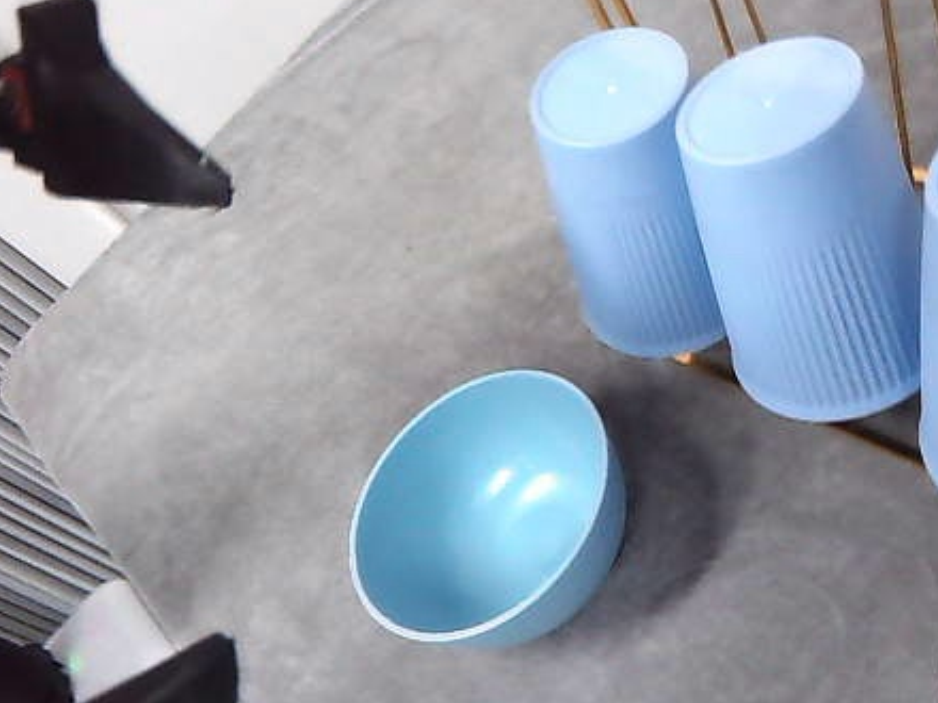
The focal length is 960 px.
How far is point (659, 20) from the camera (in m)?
0.60
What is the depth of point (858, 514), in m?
0.36
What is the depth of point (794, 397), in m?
0.34
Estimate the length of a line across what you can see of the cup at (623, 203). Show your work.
Real size ≈ 12.4 cm
Endpoints: (601, 33), (644, 356)
Size in the image = √((644 − 601)² + (356 − 33)²) = 326 px
